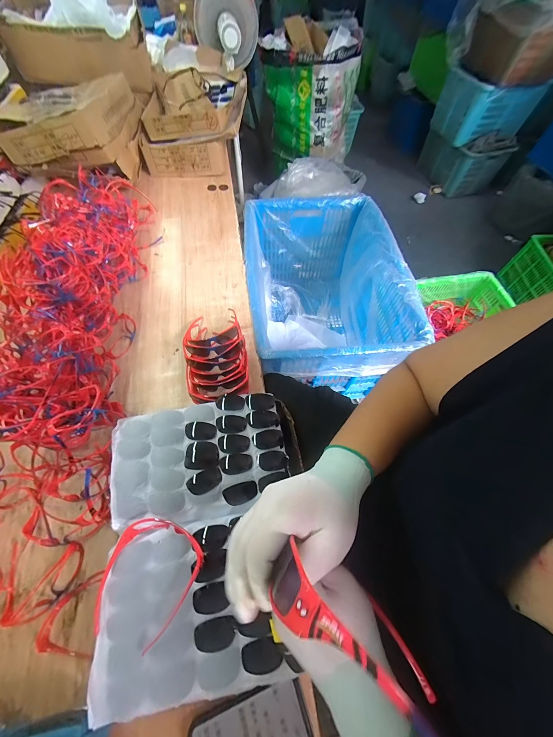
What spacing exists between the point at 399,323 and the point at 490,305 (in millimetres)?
1012

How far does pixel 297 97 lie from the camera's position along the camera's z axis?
1.648m

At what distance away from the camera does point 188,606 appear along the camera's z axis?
355 mm

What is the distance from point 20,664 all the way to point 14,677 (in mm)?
14

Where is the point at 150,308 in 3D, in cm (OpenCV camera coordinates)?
(-35.1, -16.7, 72.2)

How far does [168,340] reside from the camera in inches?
26.77

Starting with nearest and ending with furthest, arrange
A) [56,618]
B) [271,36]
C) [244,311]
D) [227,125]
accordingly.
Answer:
1. [56,618]
2. [244,311]
3. [227,125]
4. [271,36]

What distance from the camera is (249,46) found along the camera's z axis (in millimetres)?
1403

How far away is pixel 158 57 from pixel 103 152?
105.6 centimetres

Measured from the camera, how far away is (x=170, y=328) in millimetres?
697

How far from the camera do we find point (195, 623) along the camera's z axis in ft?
1.141

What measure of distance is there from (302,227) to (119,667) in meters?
1.238

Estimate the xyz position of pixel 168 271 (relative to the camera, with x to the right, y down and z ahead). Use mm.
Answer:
(-326, -293, 781)

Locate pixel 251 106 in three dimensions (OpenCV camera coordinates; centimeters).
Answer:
(-19.9, -210.8, 208.2)

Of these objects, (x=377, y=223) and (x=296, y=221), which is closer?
(x=377, y=223)

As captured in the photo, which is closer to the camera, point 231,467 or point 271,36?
point 231,467

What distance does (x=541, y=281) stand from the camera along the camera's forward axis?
1559 millimetres

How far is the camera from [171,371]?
2.081 feet

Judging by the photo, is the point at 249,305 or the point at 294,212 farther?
the point at 294,212

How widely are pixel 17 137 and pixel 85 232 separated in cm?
43.5

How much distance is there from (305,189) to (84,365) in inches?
75.24

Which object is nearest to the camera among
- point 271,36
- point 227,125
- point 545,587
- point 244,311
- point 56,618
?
point 545,587

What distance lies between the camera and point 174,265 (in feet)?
2.592
